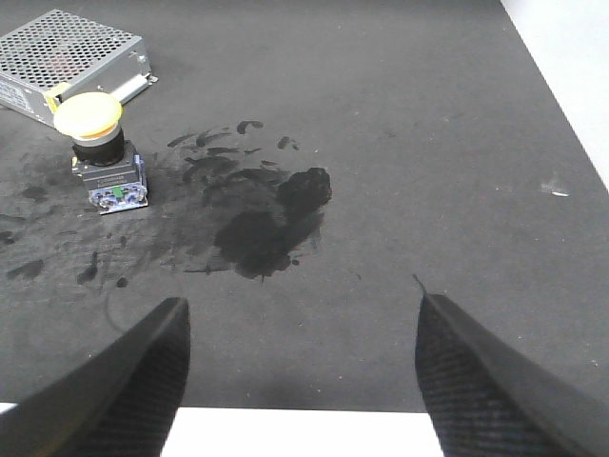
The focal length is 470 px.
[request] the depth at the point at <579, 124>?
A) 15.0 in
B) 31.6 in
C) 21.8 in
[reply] A
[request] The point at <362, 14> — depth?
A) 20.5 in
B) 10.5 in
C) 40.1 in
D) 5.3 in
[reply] A
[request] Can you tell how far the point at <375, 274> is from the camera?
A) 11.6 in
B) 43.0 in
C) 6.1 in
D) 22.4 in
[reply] A
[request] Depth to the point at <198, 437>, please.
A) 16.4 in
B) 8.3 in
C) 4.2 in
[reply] B
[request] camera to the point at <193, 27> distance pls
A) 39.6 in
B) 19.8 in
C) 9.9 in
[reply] B
